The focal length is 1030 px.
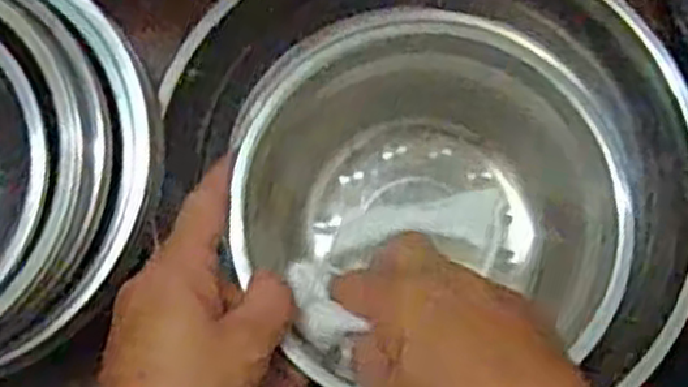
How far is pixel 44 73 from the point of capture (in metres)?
0.416

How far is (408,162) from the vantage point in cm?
50.6

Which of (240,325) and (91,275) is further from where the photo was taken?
(91,275)

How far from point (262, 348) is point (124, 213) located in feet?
0.303

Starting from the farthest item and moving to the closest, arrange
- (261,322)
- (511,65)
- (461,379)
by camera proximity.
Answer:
(511,65), (261,322), (461,379)

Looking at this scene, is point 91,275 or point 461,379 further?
point 91,275

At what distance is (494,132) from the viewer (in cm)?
49.9

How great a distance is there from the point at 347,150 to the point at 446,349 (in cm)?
15.7

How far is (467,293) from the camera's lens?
40.7 centimetres

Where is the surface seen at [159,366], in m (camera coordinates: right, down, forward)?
(-0.067, 0.063, 0.378)

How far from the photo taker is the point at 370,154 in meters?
0.505

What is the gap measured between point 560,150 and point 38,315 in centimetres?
24.9

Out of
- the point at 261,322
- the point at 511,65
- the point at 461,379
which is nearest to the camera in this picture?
the point at 461,379

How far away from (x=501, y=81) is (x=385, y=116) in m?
0.059

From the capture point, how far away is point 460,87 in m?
0.498

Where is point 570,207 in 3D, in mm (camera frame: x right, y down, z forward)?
(107, 7, 485)

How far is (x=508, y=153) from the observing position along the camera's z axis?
0.498 metres

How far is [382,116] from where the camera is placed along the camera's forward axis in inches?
19.70

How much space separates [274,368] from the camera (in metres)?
0.430

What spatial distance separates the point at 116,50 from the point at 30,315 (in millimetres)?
124

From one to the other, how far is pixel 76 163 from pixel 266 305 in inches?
3.76

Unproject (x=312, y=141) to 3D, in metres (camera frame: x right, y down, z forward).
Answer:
(-0.015, -0.025, 0.493)

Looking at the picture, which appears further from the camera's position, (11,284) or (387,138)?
(387,138)
